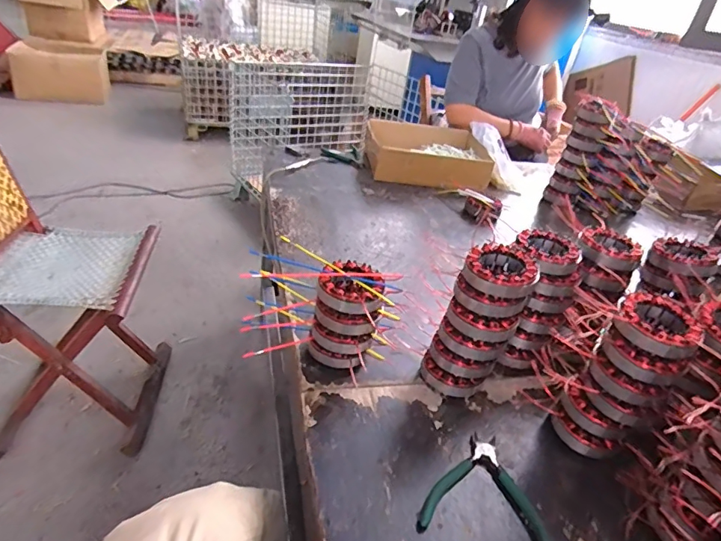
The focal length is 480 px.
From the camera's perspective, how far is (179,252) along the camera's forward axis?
1.792 m

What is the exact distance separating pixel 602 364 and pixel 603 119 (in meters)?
0.796

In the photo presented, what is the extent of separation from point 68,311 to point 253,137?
44.41 inches

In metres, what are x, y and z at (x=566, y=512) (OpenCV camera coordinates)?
(0.225, 0.264, 0.521)

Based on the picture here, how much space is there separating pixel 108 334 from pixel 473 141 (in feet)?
3.717

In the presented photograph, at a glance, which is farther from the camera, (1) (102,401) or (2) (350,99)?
(2) (350,99)

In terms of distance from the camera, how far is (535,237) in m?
0.671

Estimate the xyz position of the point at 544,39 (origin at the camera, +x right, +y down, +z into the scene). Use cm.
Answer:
(57.4, -72.1, 148.8)

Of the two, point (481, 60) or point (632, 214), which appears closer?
point (632, 214)

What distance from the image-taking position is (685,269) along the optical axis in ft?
2.165

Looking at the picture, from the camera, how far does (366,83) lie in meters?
2.516

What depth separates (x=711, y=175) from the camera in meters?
1.331

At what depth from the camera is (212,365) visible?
4.559ft

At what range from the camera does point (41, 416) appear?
1.152 meters

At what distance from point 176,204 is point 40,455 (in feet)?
4.565

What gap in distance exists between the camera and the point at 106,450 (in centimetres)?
110.2

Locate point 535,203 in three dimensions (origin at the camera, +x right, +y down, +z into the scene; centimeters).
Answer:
(48.1, -18.4, 131.1)

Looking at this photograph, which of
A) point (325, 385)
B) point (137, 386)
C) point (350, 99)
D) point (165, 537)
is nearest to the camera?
point (165, 537)

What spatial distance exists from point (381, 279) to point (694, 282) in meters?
0.443

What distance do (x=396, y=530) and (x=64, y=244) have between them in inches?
40.53

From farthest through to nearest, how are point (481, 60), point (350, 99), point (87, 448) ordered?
point (350, 99) > point (481, 60) > point (87, 448)

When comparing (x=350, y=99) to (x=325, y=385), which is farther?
(x=350, y=99)

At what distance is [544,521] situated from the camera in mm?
503
